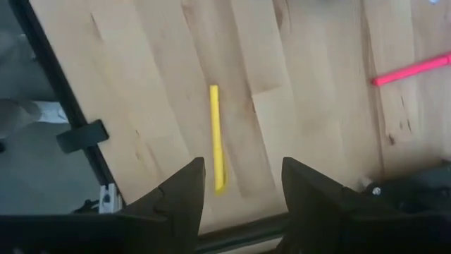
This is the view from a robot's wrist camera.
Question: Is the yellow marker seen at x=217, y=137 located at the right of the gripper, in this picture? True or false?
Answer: False

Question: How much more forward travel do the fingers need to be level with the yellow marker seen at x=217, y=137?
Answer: 15.8 centimeters along the approach axis.

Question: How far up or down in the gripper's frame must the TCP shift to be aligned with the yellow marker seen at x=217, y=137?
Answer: Move 5.2 centimeters down.

